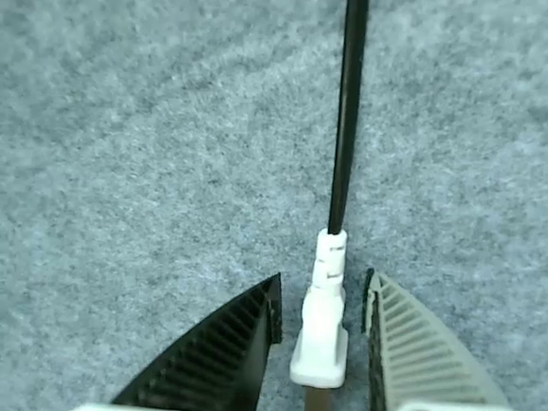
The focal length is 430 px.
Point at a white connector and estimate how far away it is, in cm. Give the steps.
Pixel: (320, 348)
Edge pixels: (316, 387), (328, 234)
Apparent size = sqrt((328 - 316)^2 + (387 - 234)^2) = 153 px
True size: about 5.2 cm
Distance = focal length * true size / apparent size = 430 * 5.2 / 153 = 14.6 cm
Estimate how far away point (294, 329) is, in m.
0.18
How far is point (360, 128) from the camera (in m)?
0.15
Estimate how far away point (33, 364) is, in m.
0.20
